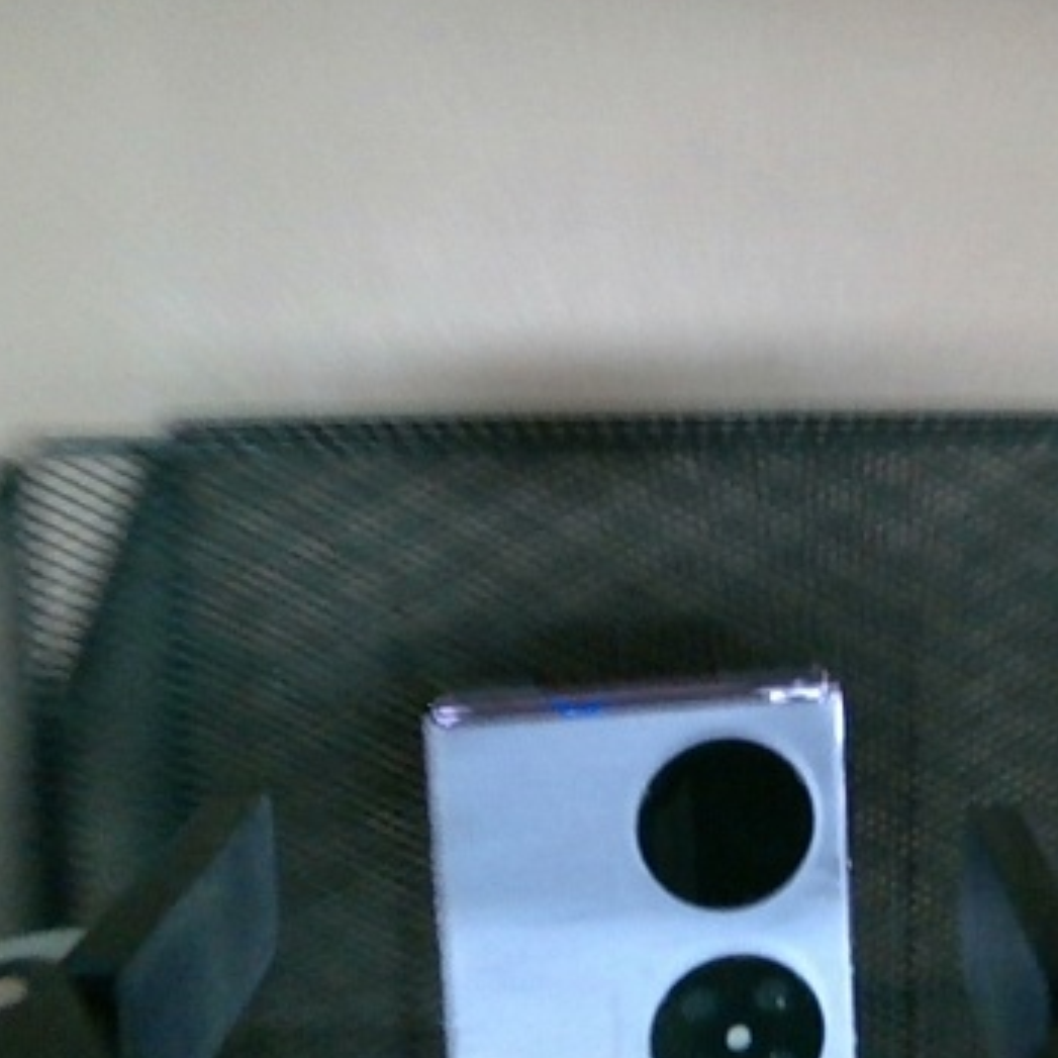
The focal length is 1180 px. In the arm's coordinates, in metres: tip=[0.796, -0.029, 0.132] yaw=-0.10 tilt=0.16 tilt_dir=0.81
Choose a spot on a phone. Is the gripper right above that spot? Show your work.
Phone: pixel (641, 838)
Going straight down, the gripper lands at: (616, 737)
Error right in the image ≈ 0.004 m
Error up in the image ≈ -0.019 m
Image right, in the arm's axes = (cos(yaw), sin(yaw)) = (cos(-0.10), sin(-0.10)) = (0.995, -0.100)
Image up, in the arm's axes = (-sin(yaw), cos(yaw)) = (0.100, 0.995)
Move = error right × image right + error up × image up = 0.004 × (0.995, -0.100) + (-0.019) × (0.100, 0.995) = (0.002, -0.019) m
New position = tip + move = (0.796, -0.029) + (0.002, -0.019) = (0.798, -0.048) m
Length of the move = √(0.002² + (-0.019)²) = 0.019 m
Lined up (within 0.02 m)? 0.019 < 0.02, so yes
